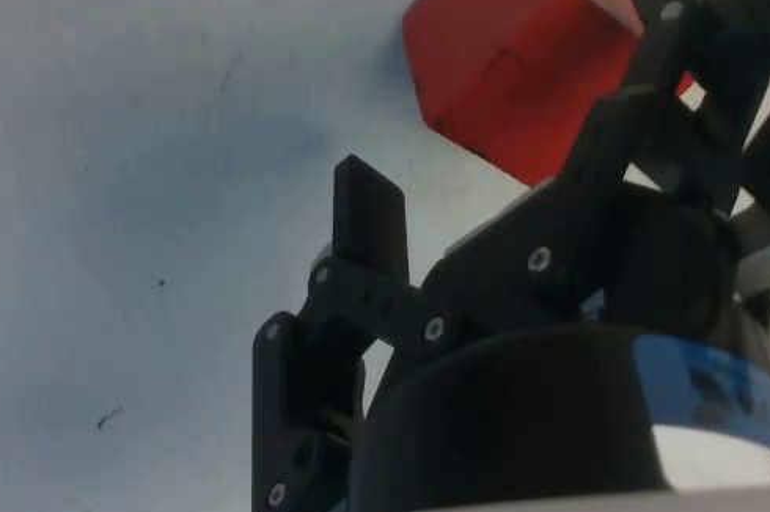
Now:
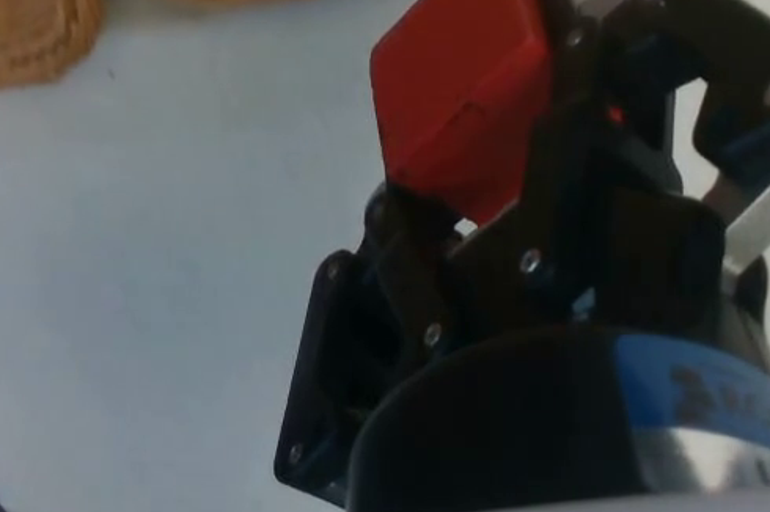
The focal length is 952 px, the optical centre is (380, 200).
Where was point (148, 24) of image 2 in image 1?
out of view
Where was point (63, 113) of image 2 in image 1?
out of view
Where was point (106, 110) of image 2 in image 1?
out of view
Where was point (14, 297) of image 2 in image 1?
out of view
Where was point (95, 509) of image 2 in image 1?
out of view
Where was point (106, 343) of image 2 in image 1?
out of view
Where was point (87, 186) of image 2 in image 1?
out of view
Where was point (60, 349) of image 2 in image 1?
out of view
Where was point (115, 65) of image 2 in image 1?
out of view
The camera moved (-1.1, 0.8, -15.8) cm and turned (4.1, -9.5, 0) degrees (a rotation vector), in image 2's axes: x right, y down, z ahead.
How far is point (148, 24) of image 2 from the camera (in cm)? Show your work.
Same point in image 1: out of view, so can't triangulate
Depth by eye ≈ 40.1 cm
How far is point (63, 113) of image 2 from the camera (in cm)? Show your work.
Same point in image 1: out of view, so can't triangulate
Depth by eye ≈ 43.0 cm
